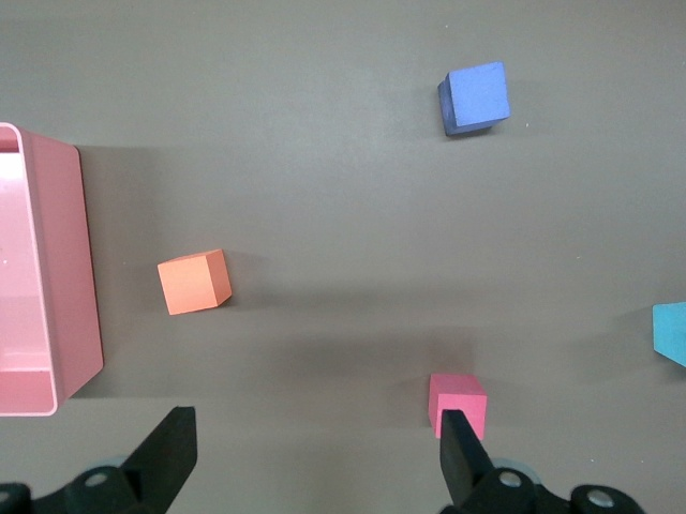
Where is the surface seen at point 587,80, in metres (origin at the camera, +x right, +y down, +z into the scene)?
(0.289, -0.216, 0.492)

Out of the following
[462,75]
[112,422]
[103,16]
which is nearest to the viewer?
[462,75]

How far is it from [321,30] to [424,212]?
25.2 cm

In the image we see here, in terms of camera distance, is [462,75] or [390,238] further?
[390,238]

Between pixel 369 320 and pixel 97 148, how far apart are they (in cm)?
41.2

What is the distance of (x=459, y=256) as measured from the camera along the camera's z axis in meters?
0.530

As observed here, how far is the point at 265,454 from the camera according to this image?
58.3cm

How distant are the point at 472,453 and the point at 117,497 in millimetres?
92

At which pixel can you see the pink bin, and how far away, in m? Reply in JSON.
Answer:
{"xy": [44, 278], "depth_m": 0.448}

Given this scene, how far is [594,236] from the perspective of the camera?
1.708 feet

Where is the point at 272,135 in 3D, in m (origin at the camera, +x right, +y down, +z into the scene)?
(-0.091, -0.156, 0.513)

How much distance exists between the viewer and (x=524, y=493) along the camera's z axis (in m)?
0.099

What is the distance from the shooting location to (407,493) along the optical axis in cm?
58.5

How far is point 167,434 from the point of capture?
0.128 m

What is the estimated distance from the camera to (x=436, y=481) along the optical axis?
0.581 meters

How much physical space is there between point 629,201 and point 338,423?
1.555 feet

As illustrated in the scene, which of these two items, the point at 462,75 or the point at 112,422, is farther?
the point at 112,422

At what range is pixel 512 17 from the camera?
484mm
